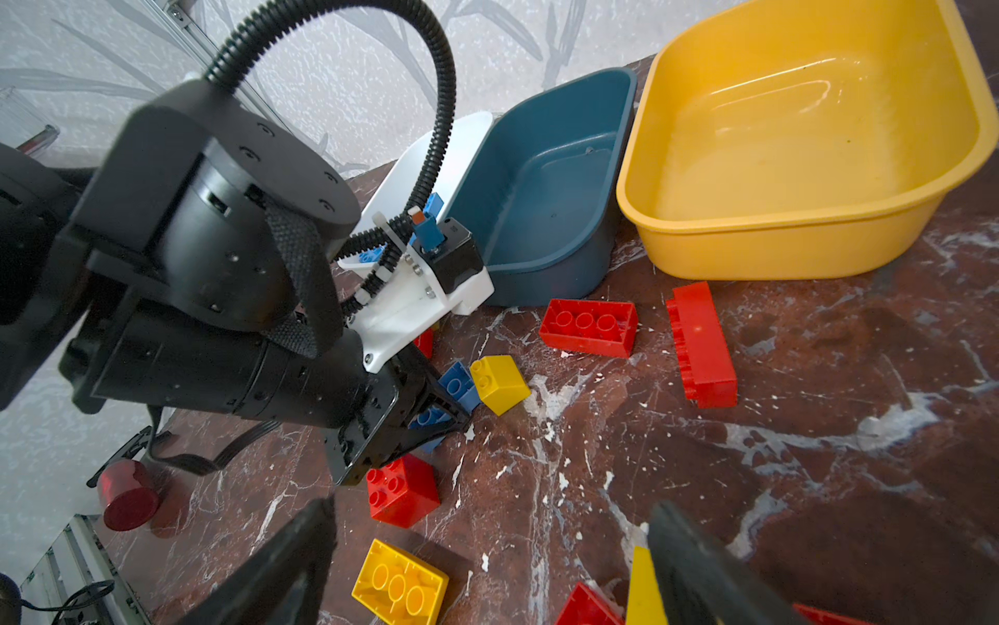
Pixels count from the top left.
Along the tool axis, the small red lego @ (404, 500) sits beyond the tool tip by 10cm.
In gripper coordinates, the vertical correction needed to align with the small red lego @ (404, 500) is 12cm down.
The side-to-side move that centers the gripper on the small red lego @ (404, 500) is 6cm left.
